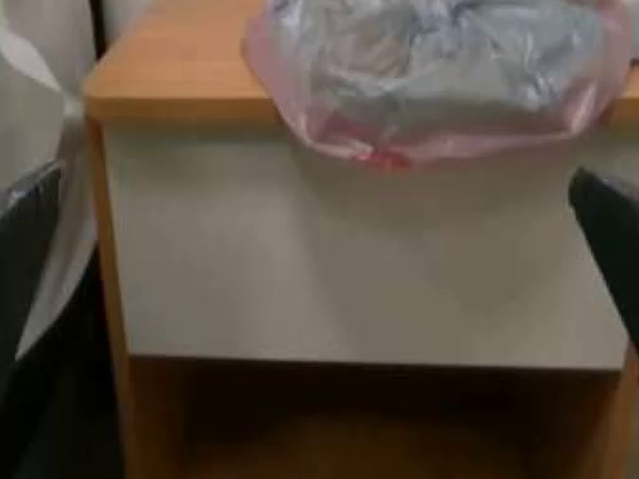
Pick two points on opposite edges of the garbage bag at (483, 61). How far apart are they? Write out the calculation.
Actual span ~ 23.3 cm
Edges: (256, 78), (631, 51)
Span in pixels = sqrt((631 - 256)**2 + (78 - 51)**2) = 376 px
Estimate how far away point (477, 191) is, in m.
0.393
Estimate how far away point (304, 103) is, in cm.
34.9
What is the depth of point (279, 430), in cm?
68.6
